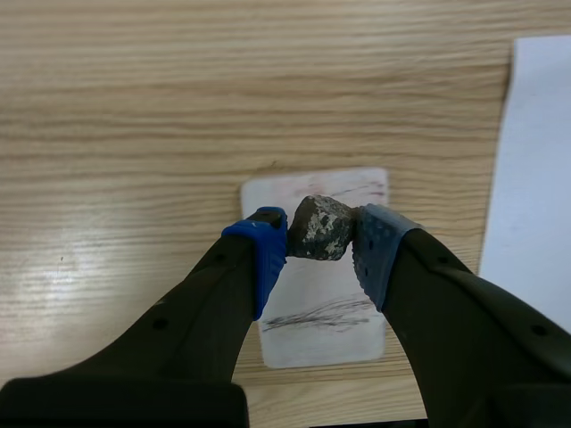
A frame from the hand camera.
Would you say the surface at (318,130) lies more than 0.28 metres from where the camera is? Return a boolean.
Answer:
False
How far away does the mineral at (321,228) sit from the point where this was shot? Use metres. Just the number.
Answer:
0.121
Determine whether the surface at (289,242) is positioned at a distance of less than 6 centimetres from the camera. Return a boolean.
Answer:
False
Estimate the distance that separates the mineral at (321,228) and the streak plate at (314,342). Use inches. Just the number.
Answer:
3.0
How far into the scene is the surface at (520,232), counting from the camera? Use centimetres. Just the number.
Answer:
16.8
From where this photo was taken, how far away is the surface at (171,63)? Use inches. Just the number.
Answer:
5.4
